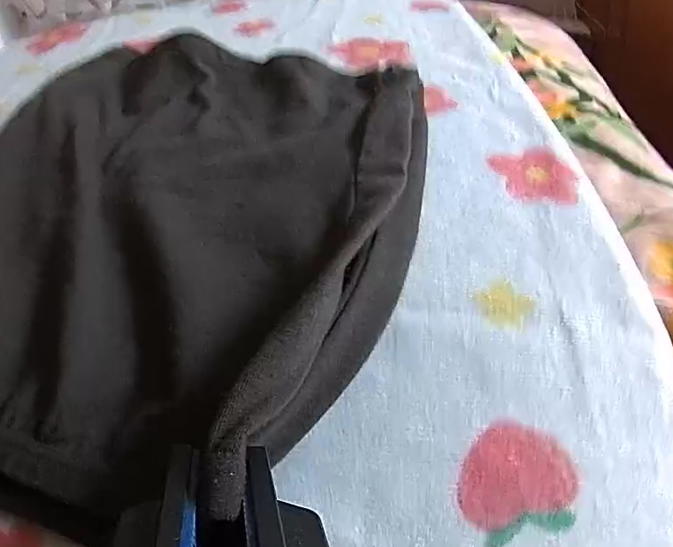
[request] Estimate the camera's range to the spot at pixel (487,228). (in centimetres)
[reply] 19.9cm.
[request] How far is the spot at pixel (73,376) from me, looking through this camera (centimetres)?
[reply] 14.6cm.
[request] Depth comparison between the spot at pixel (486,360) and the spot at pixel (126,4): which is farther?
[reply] The spot at pixel (126,4).
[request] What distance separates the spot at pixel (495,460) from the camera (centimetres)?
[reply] 13.6cm.
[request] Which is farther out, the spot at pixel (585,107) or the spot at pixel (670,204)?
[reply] The spot at pixel (585,107).
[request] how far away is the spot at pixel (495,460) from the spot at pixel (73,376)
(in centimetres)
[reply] 12.1cm.
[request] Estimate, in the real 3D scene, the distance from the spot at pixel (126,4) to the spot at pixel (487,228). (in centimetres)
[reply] 218.1cm.
